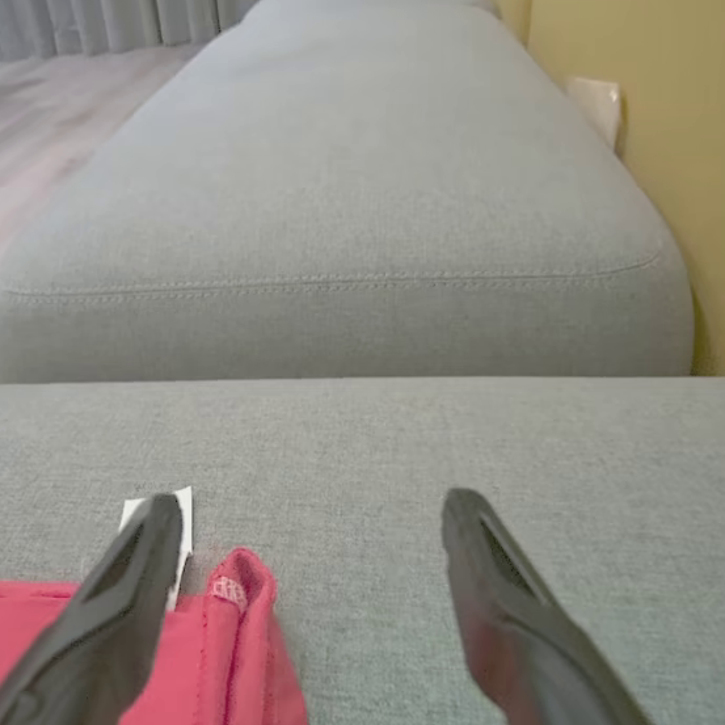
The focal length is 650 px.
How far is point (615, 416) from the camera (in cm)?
26.9
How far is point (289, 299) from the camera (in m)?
0.460
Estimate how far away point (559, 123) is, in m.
0.610
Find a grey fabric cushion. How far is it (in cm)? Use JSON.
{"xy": [357, 213], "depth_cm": 48.3}
